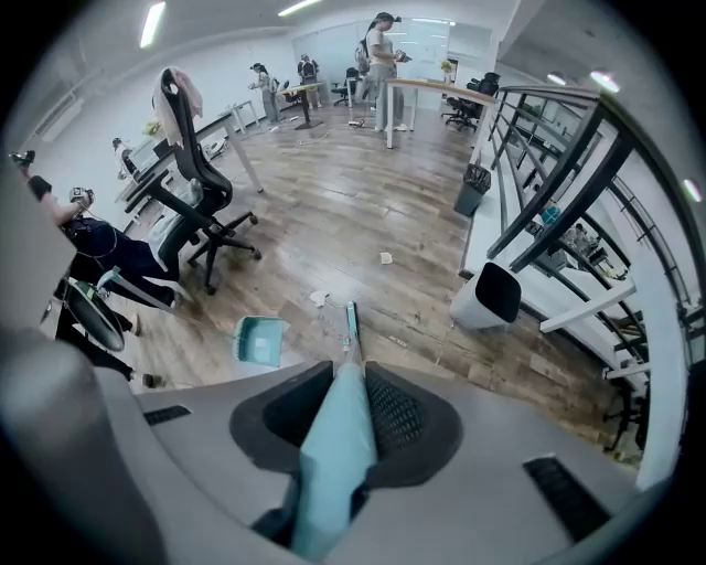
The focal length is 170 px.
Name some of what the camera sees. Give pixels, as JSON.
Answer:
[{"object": "broom", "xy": [334, 452]}]

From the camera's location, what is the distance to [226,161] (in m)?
2.148

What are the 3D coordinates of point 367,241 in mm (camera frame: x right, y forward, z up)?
(95, 1014, 246)

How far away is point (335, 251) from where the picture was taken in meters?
1.003

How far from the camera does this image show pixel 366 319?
804 mm

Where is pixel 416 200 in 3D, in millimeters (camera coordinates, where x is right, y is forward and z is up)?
(491, 1160, 618)

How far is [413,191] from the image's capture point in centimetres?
121.2

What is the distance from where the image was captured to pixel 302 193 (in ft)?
4.306

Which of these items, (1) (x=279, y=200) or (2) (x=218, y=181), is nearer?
(2) (x=218, y=181)

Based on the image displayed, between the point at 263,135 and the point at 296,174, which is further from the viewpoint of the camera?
the point at 263,135

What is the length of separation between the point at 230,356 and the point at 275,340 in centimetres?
32.3

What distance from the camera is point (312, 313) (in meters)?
0.841

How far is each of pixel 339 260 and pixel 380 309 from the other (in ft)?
1.216

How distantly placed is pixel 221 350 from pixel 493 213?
2005 millimetres

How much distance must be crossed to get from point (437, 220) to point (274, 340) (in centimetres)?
126.8

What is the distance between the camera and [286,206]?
1256 mm

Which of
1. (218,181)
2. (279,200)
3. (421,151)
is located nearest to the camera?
(218,181)

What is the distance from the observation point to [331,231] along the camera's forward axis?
3.535 ft
